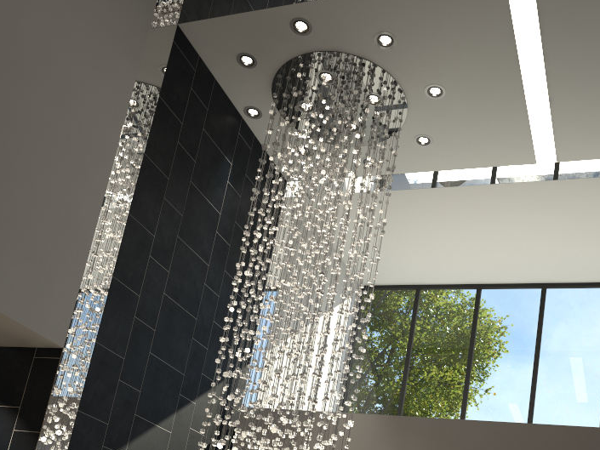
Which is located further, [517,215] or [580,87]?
[517,215]

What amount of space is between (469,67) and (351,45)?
3.36ft

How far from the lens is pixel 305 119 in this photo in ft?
25.9

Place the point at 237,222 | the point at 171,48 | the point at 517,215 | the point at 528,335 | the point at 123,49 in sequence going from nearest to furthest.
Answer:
the point at 123,49 → the point at 171,48 → the point at 237,222 → the point at 517,215 → the point at 528,335

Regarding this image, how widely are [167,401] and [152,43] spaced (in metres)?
2.98

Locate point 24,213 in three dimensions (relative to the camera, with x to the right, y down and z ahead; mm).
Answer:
(-1850, -57, 5249)

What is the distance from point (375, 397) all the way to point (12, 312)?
596 cm

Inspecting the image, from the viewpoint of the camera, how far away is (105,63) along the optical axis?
6.20 m

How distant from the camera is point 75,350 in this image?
18.1 ft

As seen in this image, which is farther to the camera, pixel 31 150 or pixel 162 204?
pixel 162 204

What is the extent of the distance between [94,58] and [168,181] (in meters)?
1.15

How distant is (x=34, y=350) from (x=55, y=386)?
0.38 m

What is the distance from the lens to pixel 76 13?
19.6 feet

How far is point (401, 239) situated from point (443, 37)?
3.37m

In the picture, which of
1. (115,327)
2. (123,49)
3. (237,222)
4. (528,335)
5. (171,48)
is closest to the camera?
(115,327)

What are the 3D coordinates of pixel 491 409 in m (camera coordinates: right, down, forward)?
(2.48, 2.31, 9.17)

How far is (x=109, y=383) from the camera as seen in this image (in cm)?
580

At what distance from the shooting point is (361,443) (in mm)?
7187

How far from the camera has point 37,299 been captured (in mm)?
5247

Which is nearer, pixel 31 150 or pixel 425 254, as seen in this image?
pixel 31 150

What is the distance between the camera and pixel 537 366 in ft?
30.3

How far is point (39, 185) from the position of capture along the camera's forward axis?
17.8ft

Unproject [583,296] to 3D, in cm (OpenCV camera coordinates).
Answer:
(368, 88, 952)
